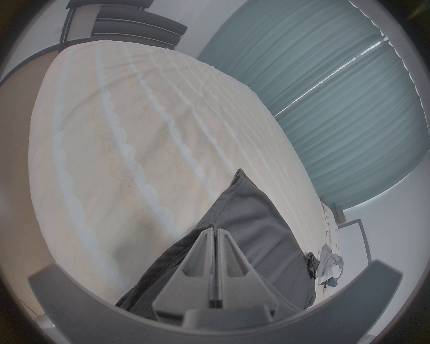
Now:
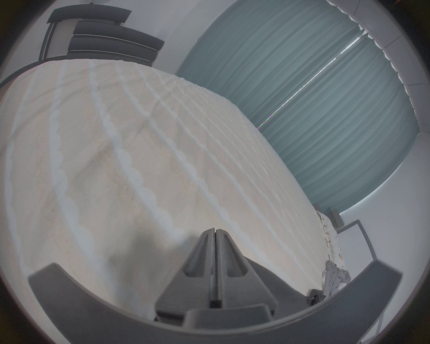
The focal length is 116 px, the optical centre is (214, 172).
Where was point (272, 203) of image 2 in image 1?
[280, 172]
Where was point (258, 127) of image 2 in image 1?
[274, 116]
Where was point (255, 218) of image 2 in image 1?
[267, 174]
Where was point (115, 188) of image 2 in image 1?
[197, 132]
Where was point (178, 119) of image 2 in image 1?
[218, 101]
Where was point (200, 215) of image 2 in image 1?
[237, 158]
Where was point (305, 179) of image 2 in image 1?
[314, 171]
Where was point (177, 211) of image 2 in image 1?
[226, 152]
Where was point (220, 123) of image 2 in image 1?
[244, 108]
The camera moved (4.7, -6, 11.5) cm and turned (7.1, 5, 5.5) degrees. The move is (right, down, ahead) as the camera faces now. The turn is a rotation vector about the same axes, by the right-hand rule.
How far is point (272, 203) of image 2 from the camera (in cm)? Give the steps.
In image 1: (280, 172)
Lens distortion: too large to triangulate
Estimated depth: about 31.9 cm
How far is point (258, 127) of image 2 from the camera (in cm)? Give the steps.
In image 1: (274, 116)
Lens distortion: too large to triangulate
Estimated depth: about 134.4 cm
